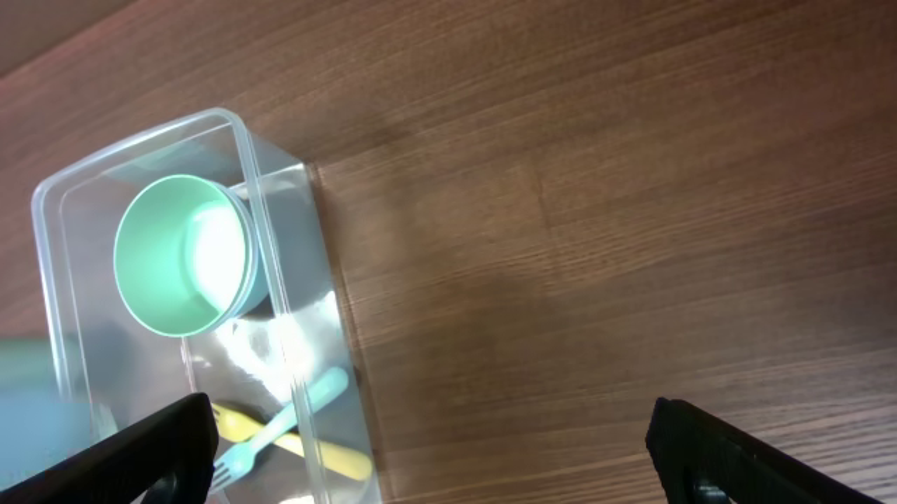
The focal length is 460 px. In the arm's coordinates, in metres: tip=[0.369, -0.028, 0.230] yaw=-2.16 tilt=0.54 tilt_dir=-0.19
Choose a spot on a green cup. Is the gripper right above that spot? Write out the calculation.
Green cup: at (188, 261)
Spot straight below the gripper: (522, 319)
Offset right in the picture: about -0.275 m
Offset up in the picture: about 0.043 m
Picture right, in the arm's axes = (cos(yaw), sin(yaw)) = (cos(-2.16), sin(-2.16)) = (-0.556, -0.831)
Picture up, in the arm's axes = (-sin(yaw), cos(yaw)) = (0.831, -0.556)
Move = offset right * picture right + offset up * picture up = -0.275 * (-0.556, -0.831) + 0.043 * (0.831, -0.556) = (0.189, 0.205) m
New position = tip + move = (0.369, -0.028) + (0.189, 0.205) = (0.558, 0.177) m
Length of the move = sqrt(0.189^2 + 0.205^2) = 0.279 m
Lined up (within 0.02 m)? 0.279 >= 0.02, so no
